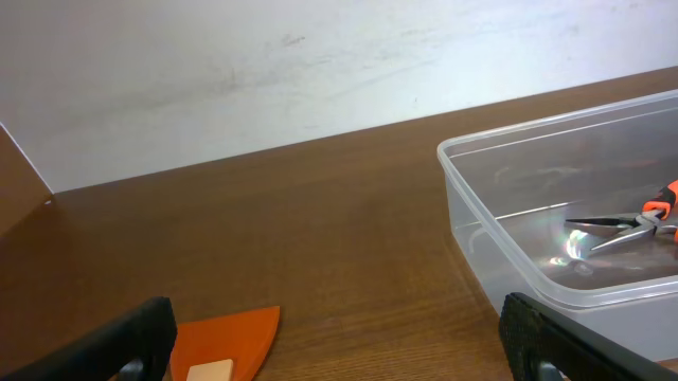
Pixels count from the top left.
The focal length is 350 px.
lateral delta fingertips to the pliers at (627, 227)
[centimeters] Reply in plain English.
The lateral shift required before the jaws line up with the pliers at (627, 227) is 25.9 centimeters to the right.
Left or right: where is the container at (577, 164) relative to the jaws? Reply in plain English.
Compared with the jaws, the container at (577, 164) is off to the right.
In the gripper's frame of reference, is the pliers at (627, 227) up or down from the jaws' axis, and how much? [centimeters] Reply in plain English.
The up/down offset of the pliers at (627, 227) from the tool axis, in the gripper's own frame, is 9.1 centimeters down.
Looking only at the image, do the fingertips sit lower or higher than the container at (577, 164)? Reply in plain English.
In the image, the fingertips appear lower than the container at (577, 164).
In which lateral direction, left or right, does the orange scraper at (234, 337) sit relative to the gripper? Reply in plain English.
In this image, the orange scraper at (234, 337) sits on the gripper's left.
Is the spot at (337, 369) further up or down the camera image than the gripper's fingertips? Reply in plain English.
The spot at (337, 369) is further down in the camera image.
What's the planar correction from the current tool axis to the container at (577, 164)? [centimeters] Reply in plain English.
To line the gripper up with the container at (577, 164) in its own frame, it should move 22.8 centimeters to the right and 4.9 centimeters down.
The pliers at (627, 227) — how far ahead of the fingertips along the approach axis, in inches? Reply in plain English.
To be level with the pliers at (627, 227), the gripper must still advance 7.5 inches.
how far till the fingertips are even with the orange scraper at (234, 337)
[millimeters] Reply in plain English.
Measured along the approach axis, the fingertips are short of the orange scraper at (234, 337) by 132 millimeters.
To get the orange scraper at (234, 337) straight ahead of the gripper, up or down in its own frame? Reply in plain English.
To aim directly at the orange scraper at (234, 337), the end effector must shift, in its own frame, down.
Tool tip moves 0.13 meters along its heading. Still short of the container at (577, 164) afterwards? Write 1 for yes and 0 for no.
1
